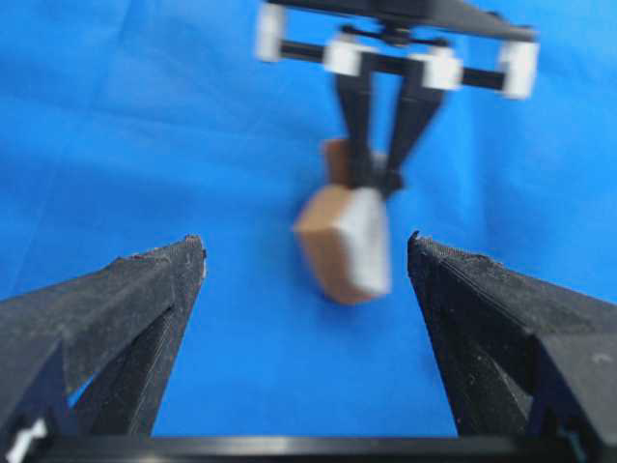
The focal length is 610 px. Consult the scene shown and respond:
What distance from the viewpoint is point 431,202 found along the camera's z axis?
0.393 meters

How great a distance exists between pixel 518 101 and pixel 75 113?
12.25 inches

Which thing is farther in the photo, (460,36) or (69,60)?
(460,36)

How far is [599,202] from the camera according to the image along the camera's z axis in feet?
1.325

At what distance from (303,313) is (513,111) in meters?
0.221

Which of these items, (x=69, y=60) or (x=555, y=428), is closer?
(x=555, y=428)

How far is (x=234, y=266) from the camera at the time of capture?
1.173 feet

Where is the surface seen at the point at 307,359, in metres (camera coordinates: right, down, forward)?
(-0.001, 0.069, 0.331)

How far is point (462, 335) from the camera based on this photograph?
137 mm

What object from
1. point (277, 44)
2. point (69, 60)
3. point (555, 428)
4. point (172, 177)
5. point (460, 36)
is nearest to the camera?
point (555, 428)

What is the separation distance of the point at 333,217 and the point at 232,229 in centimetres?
9.0

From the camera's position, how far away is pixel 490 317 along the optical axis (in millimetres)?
108

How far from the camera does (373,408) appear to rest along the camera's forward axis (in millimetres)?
321

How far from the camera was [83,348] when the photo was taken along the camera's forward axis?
0.096 m

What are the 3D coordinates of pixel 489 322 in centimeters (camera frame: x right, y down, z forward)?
(3.2, 1.6, 10.9)

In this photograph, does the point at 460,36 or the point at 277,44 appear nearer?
the point at 277,44

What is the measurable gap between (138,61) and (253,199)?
0.146 meters

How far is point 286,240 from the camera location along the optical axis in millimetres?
370

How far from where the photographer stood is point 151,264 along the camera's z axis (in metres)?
0.134

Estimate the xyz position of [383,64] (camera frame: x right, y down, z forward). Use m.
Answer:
(0.037, -0.082, 0.301)

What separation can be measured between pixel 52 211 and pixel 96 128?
0.068 m

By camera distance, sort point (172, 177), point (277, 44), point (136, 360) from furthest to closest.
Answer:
point (172, 177), point (277, 44), point (136, 360)

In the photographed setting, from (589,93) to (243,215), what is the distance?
0.278 m
